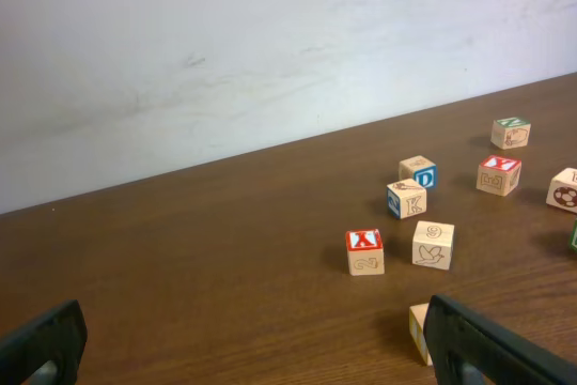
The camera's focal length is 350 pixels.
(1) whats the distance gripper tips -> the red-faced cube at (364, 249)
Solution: Straight-line range from the fingertips to the red-faced cube at (364, 249): 23.7 cm.
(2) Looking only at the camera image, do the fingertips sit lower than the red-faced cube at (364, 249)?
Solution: Yes.
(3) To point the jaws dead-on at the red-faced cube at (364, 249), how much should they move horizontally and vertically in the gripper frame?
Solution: The alignment correction needed for the red-faced cube at (364, 249) in the end effector's frame is 9.7 cm right and 11.0 cm down.
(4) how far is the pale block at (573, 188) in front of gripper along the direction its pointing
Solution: In the gripper's forward direction, the gap from the tips to the pale block at (573, 188) measures 22.3 cm.
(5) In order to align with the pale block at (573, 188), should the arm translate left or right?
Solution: The lateral correction needed for the pale block at (573, 188) is to the right.
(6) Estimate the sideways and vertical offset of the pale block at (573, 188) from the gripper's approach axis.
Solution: In the gripper's own frame, pointing the fingers straight at the pale block at (573, 188) calls for a shift of 29.8 cm right and 6.6 cm down.
